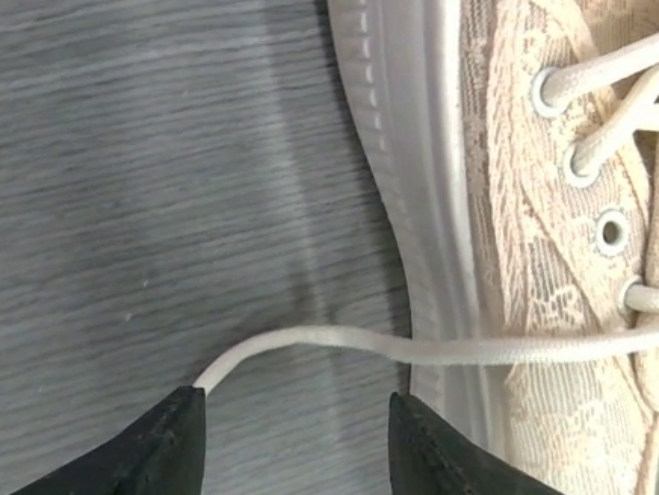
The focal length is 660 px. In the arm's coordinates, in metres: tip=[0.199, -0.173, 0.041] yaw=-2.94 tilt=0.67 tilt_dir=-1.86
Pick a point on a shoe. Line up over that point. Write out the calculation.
Shoe: at (556, 79)
Spot straight below the gripper: (259, 364)
Error right in the picture: about 0.042 m
Error up in the picture: about 0.069 m
Picture right, in the arm's axes = (cos(yaw), sin(yaw)) = (cos(-2.94), sin(-2.94)) = (-0.980, -0.200)
Picture up, in the arm's axes = (-sin(yaw), cos(yaw)) = (0.200, -0.980)
Move = error right * picture right + error up * picture up = 0.042 * (-0.980, -0.200) + 0.069 * (0.200, -0.980) = (-0.027, -0.076) m
New position = tip + move = (0.199, -0.173) + (-0.027, -0.076) = (0.172, -0.249) m
Distance to move = sqrt((-0.027)^2 + (-0.076)^2) = 0.081 m
Lined up before the move (within 0.02 m)? 0.081 >= 0.02, so no
